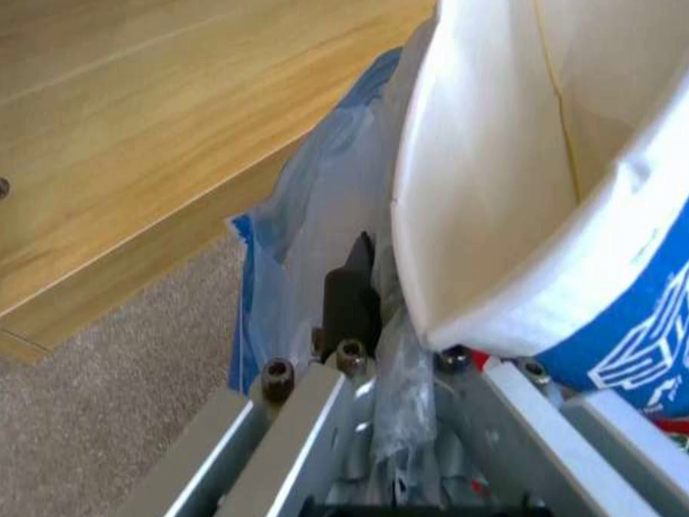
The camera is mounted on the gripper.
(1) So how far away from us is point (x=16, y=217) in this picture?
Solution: About 272 millimeters from the camera.
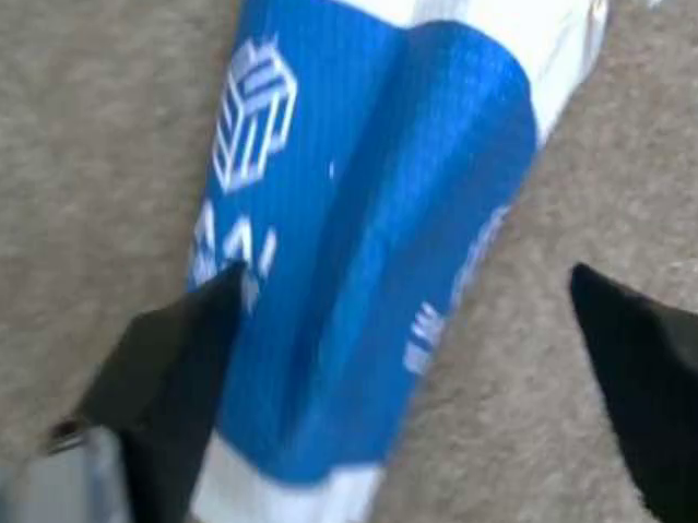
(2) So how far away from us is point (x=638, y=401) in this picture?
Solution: About 104 millimeters from the camera.
